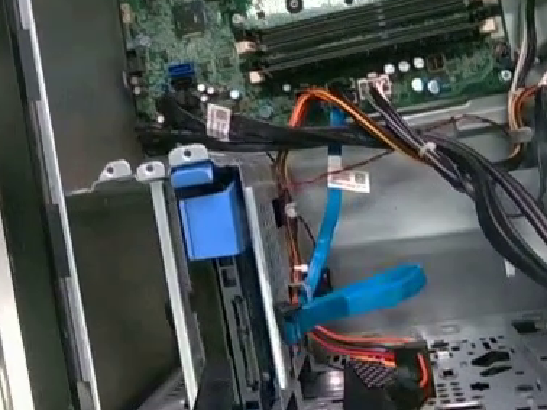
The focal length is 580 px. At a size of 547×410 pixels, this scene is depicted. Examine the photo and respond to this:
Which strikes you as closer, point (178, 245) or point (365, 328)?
point (178, 245)

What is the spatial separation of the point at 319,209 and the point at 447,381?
13.8 cm

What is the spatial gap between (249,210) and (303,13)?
0.177 meters

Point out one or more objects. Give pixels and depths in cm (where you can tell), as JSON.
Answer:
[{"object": "drive cage", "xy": [180, 304], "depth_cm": 25.1}, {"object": "blue flat cable", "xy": [359, 297]}]

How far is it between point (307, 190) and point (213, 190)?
15.5 cm

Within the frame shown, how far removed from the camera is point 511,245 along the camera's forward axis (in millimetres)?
256

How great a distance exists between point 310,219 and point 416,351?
0.512 ft

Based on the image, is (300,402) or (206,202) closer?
(206,202)

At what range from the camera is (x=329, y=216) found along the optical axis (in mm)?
324

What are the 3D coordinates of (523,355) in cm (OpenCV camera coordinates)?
(13.8, 8.3, 32.7)

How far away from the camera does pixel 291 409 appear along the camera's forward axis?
276 millimetres

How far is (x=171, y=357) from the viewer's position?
38.5 centimetres

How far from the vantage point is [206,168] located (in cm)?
24.1

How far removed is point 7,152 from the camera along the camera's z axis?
0.784 ft

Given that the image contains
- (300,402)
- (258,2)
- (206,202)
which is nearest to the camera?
(206,202)

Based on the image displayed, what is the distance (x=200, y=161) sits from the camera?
244mm

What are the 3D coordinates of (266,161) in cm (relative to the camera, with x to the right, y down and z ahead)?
(-0.4, -2.5, 32.8)

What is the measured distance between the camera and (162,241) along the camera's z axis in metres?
0.250
